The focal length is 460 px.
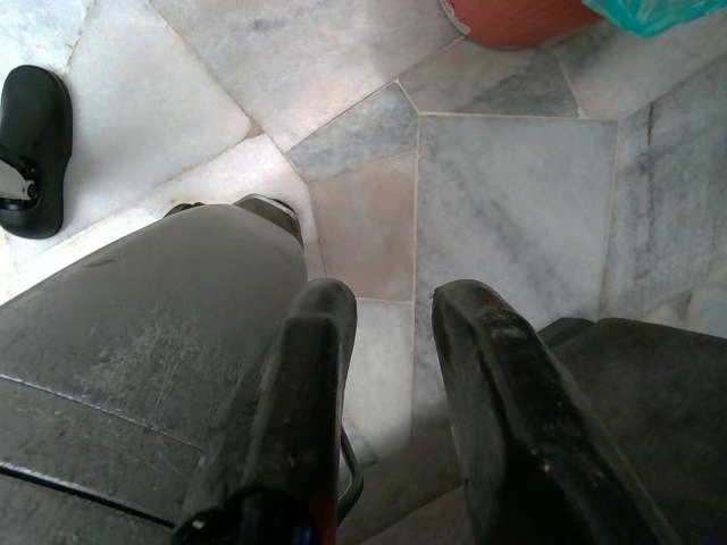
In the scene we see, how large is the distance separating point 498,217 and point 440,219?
8.3cm

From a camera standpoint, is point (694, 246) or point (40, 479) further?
point (694, 246)

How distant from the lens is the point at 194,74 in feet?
1.791

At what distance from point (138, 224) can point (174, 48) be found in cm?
21.5

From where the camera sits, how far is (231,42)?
0.543m

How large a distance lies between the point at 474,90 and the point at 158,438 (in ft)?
1.962

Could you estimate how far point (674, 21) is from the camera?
32.1 cm

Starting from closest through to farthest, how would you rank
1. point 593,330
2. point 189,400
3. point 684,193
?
point 189,400 < point 593,330 < point 684,193

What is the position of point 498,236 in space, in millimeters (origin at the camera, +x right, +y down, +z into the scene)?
(183, -42, 643)

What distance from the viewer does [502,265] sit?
65.4 centimetres

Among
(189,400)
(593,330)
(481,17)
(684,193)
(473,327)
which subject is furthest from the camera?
(684,193)

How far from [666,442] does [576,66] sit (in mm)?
470

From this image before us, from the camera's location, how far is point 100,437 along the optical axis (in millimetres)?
85

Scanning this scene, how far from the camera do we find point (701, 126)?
2.177 feet

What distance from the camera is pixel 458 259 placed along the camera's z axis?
64.2cm

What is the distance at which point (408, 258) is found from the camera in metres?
0.631

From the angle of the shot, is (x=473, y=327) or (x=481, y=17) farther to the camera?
(x=481, y=17)

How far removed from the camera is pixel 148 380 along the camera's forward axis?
97 millimetres

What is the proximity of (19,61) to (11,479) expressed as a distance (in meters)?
0.618

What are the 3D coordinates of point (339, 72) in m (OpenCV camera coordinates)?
(-0.034, -0.241, 0.569)

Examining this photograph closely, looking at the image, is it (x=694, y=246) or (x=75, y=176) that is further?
(x=694, y=246)

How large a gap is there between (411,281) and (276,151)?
248mm

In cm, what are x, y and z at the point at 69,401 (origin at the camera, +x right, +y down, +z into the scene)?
(-5.7, 2.6, 8.8)
